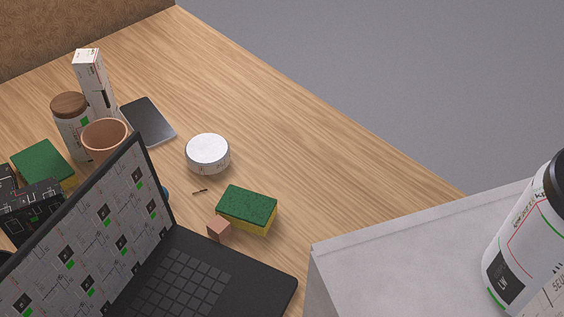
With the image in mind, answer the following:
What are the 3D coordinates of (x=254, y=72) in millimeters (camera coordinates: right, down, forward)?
(-63, -197, 1103)

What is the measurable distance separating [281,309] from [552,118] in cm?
191.8

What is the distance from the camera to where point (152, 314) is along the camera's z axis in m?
0.71

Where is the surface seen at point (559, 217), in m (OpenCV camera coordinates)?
(0.180, 0.038, 0.311)

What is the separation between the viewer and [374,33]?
2556 mm

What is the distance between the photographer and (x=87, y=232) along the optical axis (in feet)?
2.05

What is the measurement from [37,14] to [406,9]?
2137mm

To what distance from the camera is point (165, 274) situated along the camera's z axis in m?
0.75

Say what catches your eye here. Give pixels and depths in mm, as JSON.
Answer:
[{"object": "box", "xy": [95, 83], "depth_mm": 855}, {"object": "cube", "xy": [218, 228], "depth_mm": 791}, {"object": "can", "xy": [208, 154], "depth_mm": 889}, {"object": "phone", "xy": [148, 122], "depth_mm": 979}]

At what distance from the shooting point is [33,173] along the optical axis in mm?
855

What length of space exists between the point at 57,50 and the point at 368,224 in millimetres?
835

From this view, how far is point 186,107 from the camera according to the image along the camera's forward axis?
1023mm

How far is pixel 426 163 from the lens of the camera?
195.8 centimetres

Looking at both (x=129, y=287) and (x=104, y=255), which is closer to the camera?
(x=104, y=255)

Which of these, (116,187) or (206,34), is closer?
(116,187)

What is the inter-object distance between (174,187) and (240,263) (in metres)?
0.21

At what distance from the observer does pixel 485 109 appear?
2.18 meters

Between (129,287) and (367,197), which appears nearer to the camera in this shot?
(129,287)
